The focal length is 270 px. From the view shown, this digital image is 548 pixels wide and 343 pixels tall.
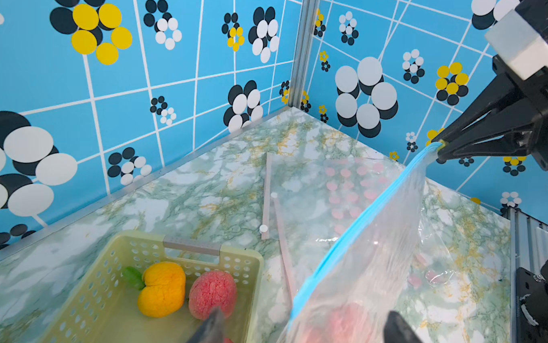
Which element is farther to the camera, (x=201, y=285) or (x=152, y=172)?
(x=152, y=172)

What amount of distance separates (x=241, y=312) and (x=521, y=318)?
49.4cm

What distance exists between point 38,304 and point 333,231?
48.2 centimetres

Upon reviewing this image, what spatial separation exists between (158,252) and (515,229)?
80.0cm

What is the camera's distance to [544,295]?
412mm

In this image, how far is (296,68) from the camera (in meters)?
0.925

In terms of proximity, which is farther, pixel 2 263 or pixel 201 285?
pixel 2 263

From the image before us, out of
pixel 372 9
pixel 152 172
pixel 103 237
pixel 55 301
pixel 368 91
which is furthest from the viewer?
pixel 368 91

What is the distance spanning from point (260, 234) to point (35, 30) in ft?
1.438

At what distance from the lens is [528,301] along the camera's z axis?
0.449m

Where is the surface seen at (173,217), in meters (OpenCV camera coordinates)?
(-0.190, 0.082, 0.545)

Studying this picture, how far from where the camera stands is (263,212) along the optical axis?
56.6 centimetres

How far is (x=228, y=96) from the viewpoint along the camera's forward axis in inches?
29.35

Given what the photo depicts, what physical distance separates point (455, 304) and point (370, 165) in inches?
15.06

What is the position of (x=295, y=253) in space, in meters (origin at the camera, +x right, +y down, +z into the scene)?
(0.045, 0.145, 0.513)

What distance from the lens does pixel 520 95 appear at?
0.685 ft

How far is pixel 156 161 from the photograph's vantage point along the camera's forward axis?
65.6cm

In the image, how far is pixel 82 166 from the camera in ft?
1.736

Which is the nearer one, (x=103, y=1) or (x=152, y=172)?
(x=103, y=1)

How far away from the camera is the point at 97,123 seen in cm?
51.6

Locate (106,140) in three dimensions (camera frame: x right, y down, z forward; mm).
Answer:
(-312, -54, 543)

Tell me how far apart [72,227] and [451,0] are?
89.9 cm

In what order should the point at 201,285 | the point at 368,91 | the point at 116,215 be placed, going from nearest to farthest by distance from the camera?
1. the point at 201,285
2. the point at 116,215
3. the point at 368,91
